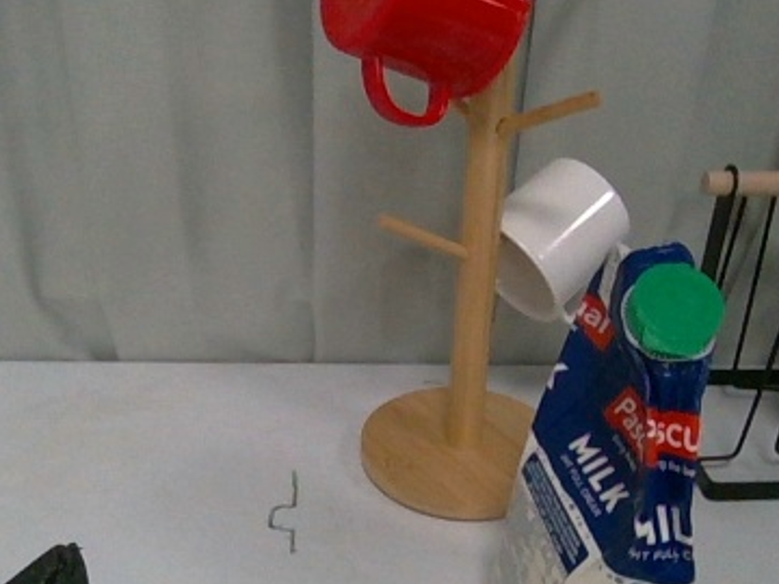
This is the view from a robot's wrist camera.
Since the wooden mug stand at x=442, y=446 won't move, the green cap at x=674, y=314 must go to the left in the image to meet it.
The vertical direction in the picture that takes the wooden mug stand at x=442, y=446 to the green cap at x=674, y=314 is up.
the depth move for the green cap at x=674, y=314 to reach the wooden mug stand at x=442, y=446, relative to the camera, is farther
